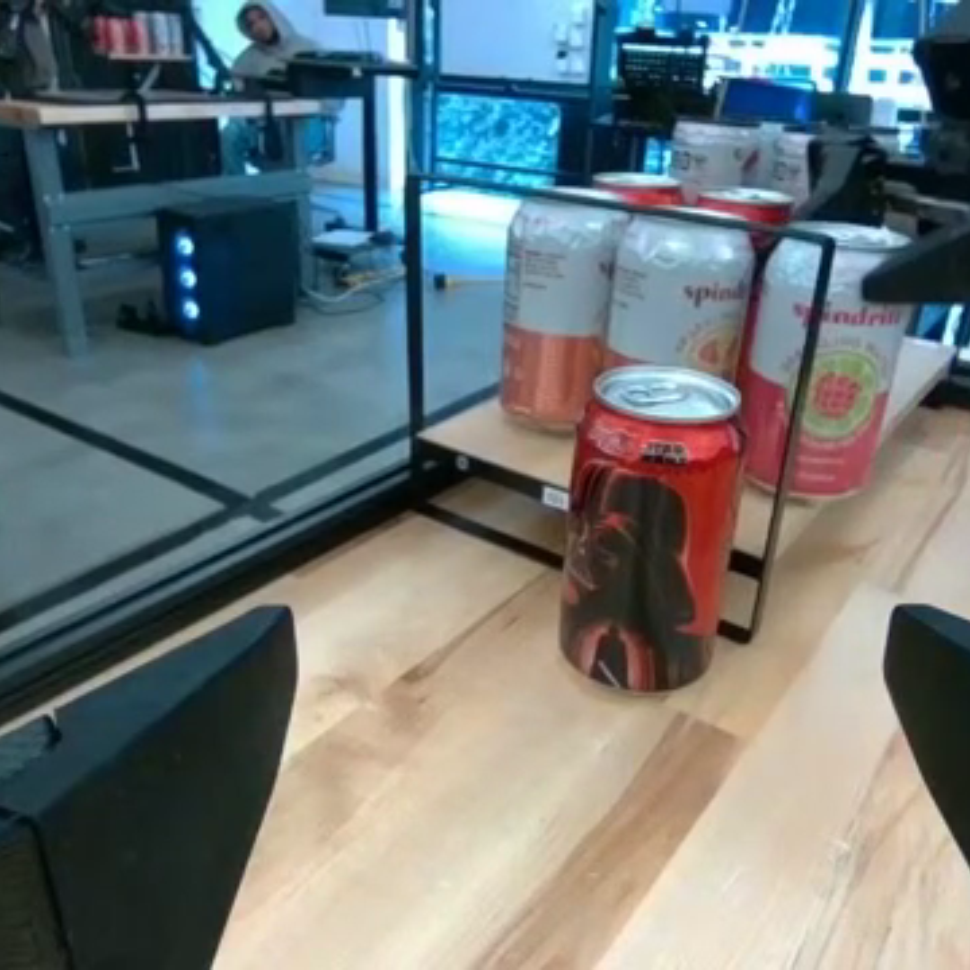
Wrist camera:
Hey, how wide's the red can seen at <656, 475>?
60 mm

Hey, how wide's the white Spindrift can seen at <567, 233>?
52 mm

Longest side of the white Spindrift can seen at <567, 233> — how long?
117 mm

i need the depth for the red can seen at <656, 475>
304 mm

